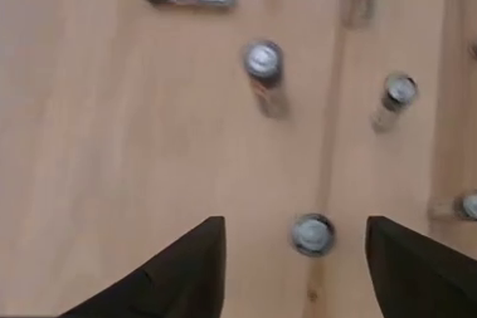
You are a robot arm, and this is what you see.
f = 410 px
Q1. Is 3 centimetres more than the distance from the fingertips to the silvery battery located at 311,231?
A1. yes

